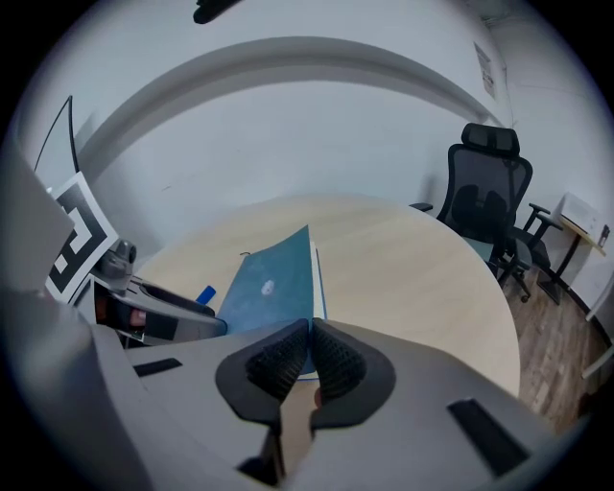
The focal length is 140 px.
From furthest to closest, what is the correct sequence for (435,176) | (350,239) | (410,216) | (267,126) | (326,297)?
(435,176) > (267,126) > (410,216) > (350,239) > (326,297)

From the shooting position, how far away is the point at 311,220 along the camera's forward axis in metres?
0.426

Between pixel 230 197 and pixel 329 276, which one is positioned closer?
pixel 329 276

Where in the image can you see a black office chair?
[484,206]

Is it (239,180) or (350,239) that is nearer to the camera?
(350,239)

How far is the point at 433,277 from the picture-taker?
18.2cm

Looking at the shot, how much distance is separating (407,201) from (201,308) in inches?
48.90

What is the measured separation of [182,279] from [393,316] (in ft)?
1.344

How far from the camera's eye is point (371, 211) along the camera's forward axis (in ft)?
1.374

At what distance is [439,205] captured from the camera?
103.1 centimetres

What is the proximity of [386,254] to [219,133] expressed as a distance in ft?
2.837

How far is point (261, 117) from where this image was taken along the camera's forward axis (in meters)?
0.550

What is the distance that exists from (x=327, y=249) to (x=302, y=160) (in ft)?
2.017

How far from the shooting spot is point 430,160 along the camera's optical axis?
31.96 inches

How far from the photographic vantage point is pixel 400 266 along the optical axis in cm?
21.6

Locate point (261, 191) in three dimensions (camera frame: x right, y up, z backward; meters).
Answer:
(-0.262, 0.289, -0.731)

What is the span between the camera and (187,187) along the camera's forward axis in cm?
62.2

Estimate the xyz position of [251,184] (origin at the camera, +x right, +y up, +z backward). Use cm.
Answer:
(-30.8, 31.9, -70.3)
